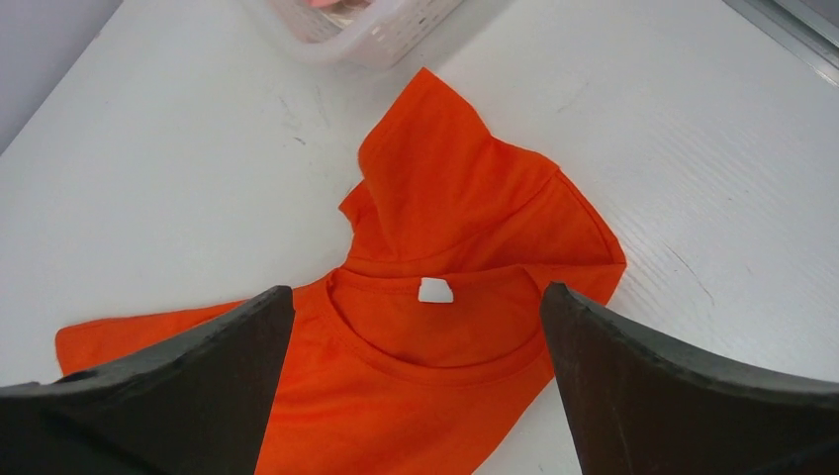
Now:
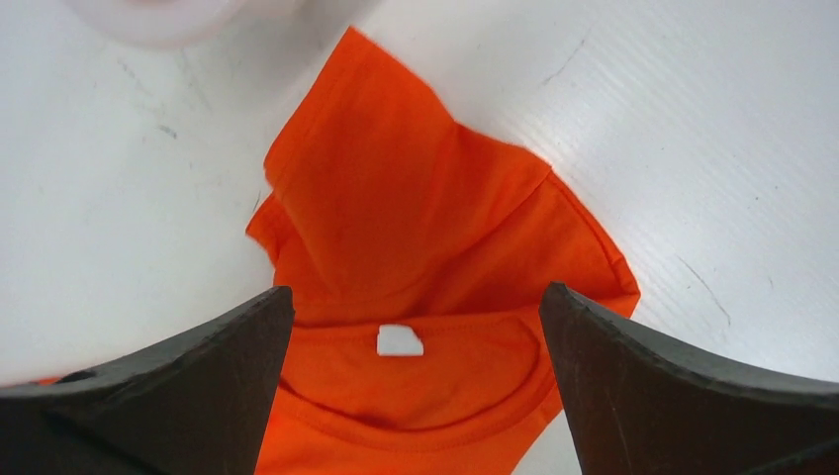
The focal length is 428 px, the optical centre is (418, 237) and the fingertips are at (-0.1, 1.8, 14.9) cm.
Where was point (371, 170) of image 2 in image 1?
[428, 164]
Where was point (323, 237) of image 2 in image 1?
[390, 209]
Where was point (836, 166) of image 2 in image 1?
[798, 177]
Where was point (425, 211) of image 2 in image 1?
[464, 194]
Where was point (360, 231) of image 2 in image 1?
[417, 206]
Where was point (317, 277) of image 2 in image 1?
[383, 241]
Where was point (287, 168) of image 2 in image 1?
[369, 162]
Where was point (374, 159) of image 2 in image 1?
[430, 156]
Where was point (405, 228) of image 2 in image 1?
[448, 205]
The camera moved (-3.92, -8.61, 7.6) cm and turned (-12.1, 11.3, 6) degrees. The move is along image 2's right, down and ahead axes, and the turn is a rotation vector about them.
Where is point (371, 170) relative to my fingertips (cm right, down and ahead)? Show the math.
Same point in image 1: (428, 164)
Lens distortion: small
Without the rotation = (428, 164) rotated by (12.1, -11.3, -6) degrees = (327, 68)
Parallax in y = 68 − 170 = -102 px
Pixels from centre = 68 − 237 = -169 px
Depth = (focal length × move down − pixels from centre × move ahead) / parallax = (428 × (-8.61) − (-169) × 7.6) / (-102) = (-3685.08 − (-1284.4)) / (-102) = -2400.68 / (-102) = 23.5 cm
Right of the camera = (x − centre x) × depth / focal length = (371 − 418) × 23.5 / 428 = -2.6 cm
Down from the camera = (y − centre y) × depth / focal length = (170 − 237) × 23.5 / 428 = -3.7 cm
Offset = (right, down, depth) − fingertips = (-2.6, -3.7, 23.5) − (-0.1, 1.8, 14.9) = (-2.5, -5.5, 8.6) cm
Is that point where the fingertips would close? no
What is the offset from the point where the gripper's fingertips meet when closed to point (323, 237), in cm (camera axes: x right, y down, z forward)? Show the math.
Same point in image 1: (390, 209)
Lens distortion: small
Without the rotation = (390, 209) rotated by (12.1, -11.3, -6) degrees = (292, 121)
Parallax in y = 121 − 237 = -116 px
Pixels from centre = 121 − 237 = -116 px
Depth = (focal length × move down − pixels from centre × move ahead) / parallax = (428 × (-8.61) − (-116) × 7.6) / (-116) = (-3685.08 − (-881.6)) / (-116) = -2803.48 / (-116) = 24.2 cm
Right of the camera = (x − centre x) × depth / focal length = (323 − 418) × 24.2 / 428 = -5.4 cm
Down from the camera = (y − centre y) × depth / focal length = (237 − 237) × 24.2 / 428 = 0.0 cm
Offset = (right, down, depth) − fingertips = (-5.4, 0.0, 24.2) − (-0.1, 1.8, 14.9) = (-5.3, -1.8, 9.3) cm
Is that point where the fingertips would close? no
